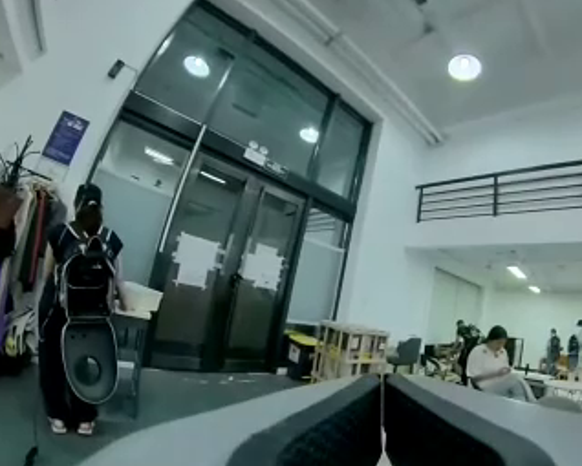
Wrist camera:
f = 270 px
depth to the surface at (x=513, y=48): 2.65 m
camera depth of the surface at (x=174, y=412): 2.00 m
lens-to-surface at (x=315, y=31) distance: 3.59 m
